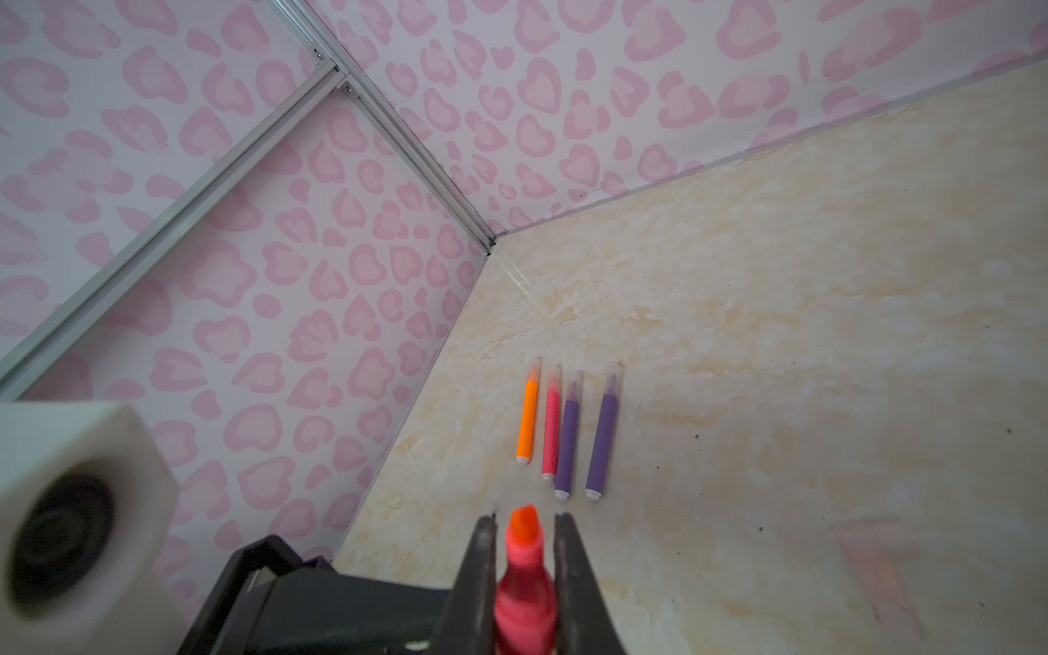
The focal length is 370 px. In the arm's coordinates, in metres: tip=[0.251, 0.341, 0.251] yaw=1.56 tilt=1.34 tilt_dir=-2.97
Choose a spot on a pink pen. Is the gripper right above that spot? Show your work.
Pink pen: pixel (551, 448)
Going straight down, the gripper lands at: (516, 538)
Gap right in the picture ≈ -0.128 m (measured parallel to the ground, though from here the point appears right of the landing spot)
Gap up in the picture ≈ 0.168 m
Picture right, in the arm's axes = (cos(yaw), sin(yaw)) = (cos(1.56), sin(1.56)) = (0.011, 1.000)
Picture up, in the arm's axes = (-sin(yaw), cos(yaw)) = (-1.000, 0.011)
Move = gap right · picture right + gap up · picture up = -0.128 · (0.011, 1.000) + 0.168 · (-1.000, 0.011) = (-0.169, -0.126) m
New position = tip + move = (0.251, 0.341) + (-0.169, -0.126) = (0.082, 0.215) m
Distance to move = √((-0.169)² + (-0.126)²) = 0.211 m
Lined up (within 0.02 m)? 0.211 ≥ 0.02, so no
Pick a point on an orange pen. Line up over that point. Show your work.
Orange pen: pixel (536, 362)
Going straight down, the gripper lands at: (516, 538)
Gap right in the picture ≈ -0.144 m (measured parallel to the ground, though from here the point appears right of the landing spot)
Gap up in the picture ≈ 0.294 m
Picture right, in the arm's axes = (cos(yaw), sin(yaw)) = (cos(1.56), sin(1.56)) = (0.011, 1.000)
Picture up, in the arm's axes = (-sin(yaw), cos(yaw)) = (-1.000, 0.011)
Move = gap right · picture right + gap up · picture up = -0.144 · (0.011, 1.000) + 0.294 · (-1.000, 0.011) = (-0.296, -0.141) m
New position = tip + move = (0.251, 0.341) + (-0.296, -0.141) = (-0.045, 0.200) m
Distance to move = √((-0.296)² + (-0.141)²) = 0.328 m
Lined up before moving (within 0.02 m)? 0.328 ≥ 0.02, so no
